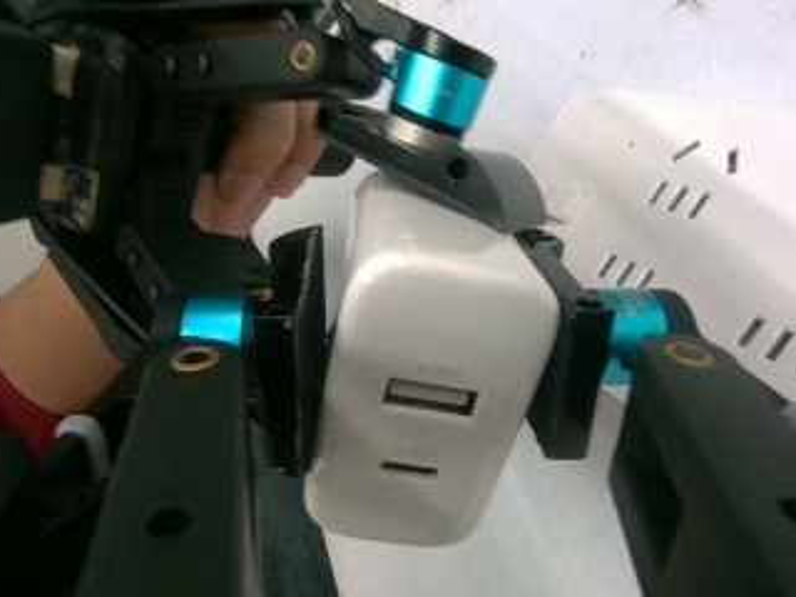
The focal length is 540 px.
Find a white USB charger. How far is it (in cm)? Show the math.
Location: (439, 309)
Endpoints: (332, 348), (535, 385)
Apparent size = √((535 - 332)² + (385 - 348)²) = 206 px
Actual size ≈ 3.2 cm
Depth = focal length · actual size / apparent size = 540 · 3.2 / 206 = 8.4 cm
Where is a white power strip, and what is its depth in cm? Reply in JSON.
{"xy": [740, 237], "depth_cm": 13.5}
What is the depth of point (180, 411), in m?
0.063
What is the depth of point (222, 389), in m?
0.068
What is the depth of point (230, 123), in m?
0.159
